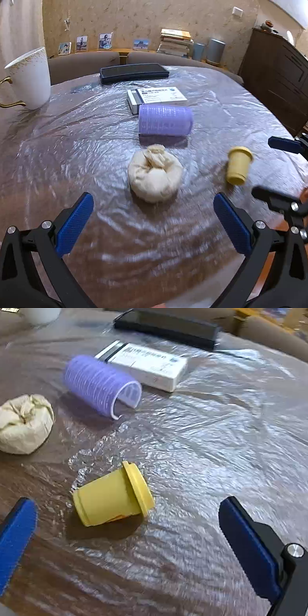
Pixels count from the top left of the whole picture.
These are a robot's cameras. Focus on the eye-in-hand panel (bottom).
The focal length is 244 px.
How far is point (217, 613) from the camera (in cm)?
11.3
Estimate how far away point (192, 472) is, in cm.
18.7
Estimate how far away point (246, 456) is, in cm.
19.7
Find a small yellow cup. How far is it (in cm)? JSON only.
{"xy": [113, 497], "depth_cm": 14.1}
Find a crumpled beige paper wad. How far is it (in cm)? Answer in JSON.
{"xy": [20, 424], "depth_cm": 18.8}
